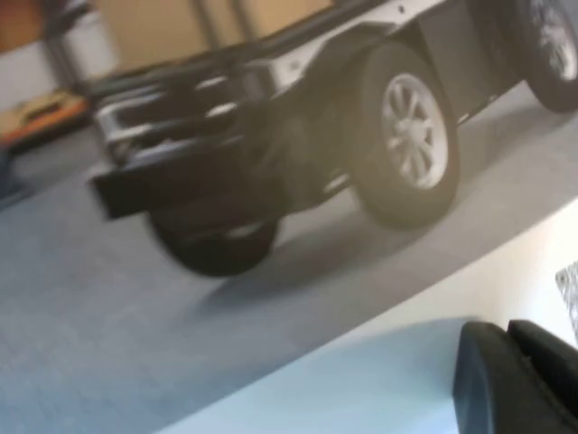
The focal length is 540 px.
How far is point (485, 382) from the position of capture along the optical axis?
8.9 centimetres

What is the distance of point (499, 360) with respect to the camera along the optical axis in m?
0.092

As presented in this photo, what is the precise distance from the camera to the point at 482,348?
0.319 feet

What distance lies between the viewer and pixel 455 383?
114 millimetres

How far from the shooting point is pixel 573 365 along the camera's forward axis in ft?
0.294

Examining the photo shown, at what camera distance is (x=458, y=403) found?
11.3 centimetres

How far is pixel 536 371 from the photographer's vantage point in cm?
9.1

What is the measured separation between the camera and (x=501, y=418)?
0.246 ft

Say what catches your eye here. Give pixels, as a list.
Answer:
- glossy warehouse-photo page (270, 181)
